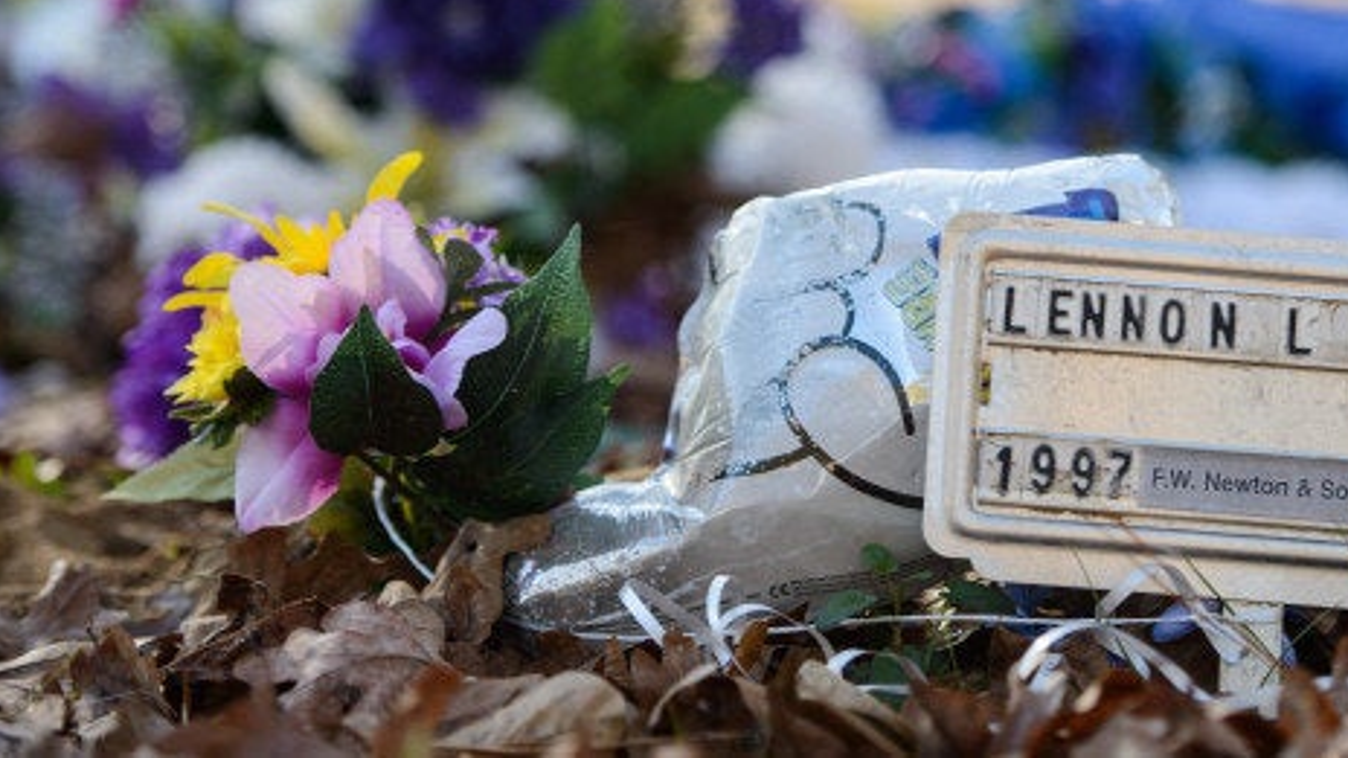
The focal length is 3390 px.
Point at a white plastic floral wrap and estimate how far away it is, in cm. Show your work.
Location: (803, 396)
Edges: (576, 628), (1093, 158)
Span in the image = sqrt((1093 - 576)**2 + (628 - 158)**2) = 699 px
Physical span ~ 15.6 cm
Depth = focal length * physical span / span in the image = 3390 * 15.6 / 699 = 75.7 cm
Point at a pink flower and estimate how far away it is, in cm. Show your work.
Location: (315, 335)
Edges: (239, 527), (416, 233)
Span in the image = sqrt((416 - 239)**2 + (527 - 233)**2) = 343 px
Physical span ~ 7.5 cm
Depth = focal length * physical span / span in the image = 3390 * 7.5 / 343 = 74.1 cm
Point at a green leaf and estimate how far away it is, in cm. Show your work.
Location: (527, 402)
Edges: (480, 518), (579, 233)
Span in the image = sqrt((579 - 480)**2 + (518 - 233)**2) = 302 px
Physical span ~ 6.8 cm
Depth = focal length * physical span / span in the image = 3390 * 6.8 / 302 = 76.3 cm
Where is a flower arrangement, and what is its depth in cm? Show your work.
Location: (370, 370)
Edges: (132, 376), (620, 376)
Span in the image = 620 - 132 = 488 px
Physical span ~ 10.8 cm
Depth = focal length * physical span / span in the image = 3390 * 10.8 / 488 = 75.0 cm
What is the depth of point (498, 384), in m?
0.754
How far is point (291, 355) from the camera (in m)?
0.738
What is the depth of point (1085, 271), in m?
0.728
